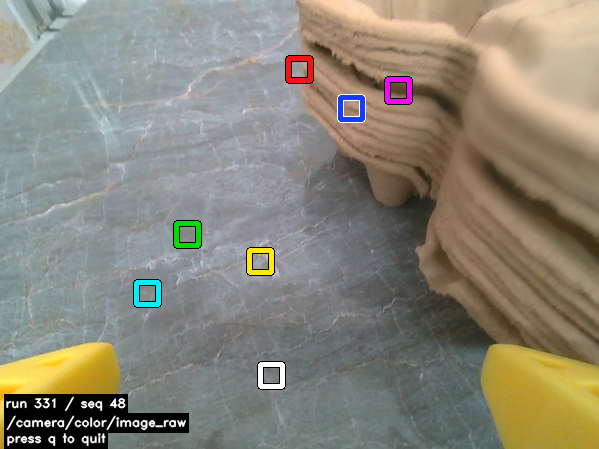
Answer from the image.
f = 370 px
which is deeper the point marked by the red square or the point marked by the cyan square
the point marked by the red square
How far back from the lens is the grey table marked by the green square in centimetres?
19.8 cm
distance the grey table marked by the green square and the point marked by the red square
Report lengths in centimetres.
16.7 cm
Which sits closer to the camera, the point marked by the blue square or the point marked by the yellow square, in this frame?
the point marked by the blue square
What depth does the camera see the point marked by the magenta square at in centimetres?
13.1 cm
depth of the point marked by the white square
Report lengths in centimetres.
15.4 cm
